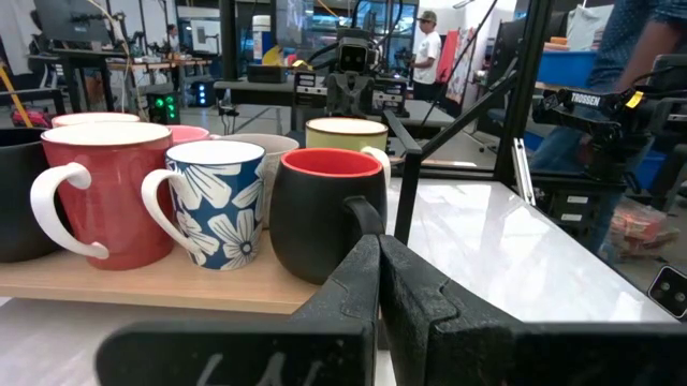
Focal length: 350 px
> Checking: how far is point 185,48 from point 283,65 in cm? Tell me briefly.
approx 354 cm
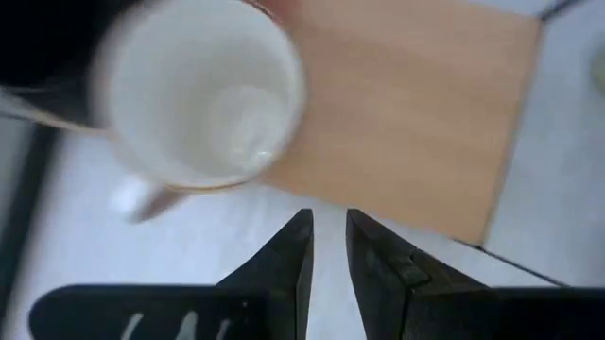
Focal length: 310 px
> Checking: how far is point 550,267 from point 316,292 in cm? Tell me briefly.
approx 23 cm
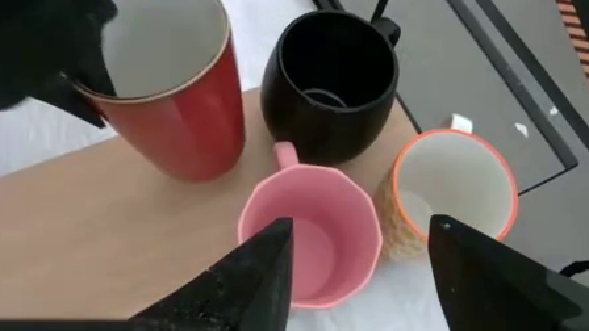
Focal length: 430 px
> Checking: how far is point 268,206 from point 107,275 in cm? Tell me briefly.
approx 14 cm
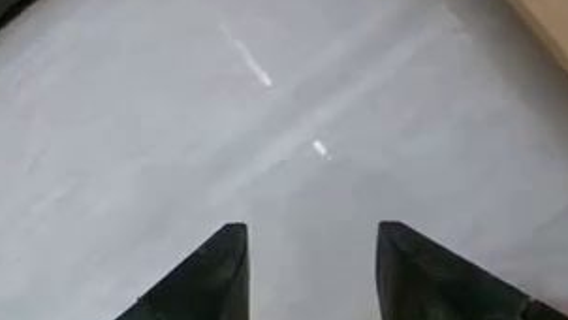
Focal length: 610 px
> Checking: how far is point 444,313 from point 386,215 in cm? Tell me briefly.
approx 27 cm
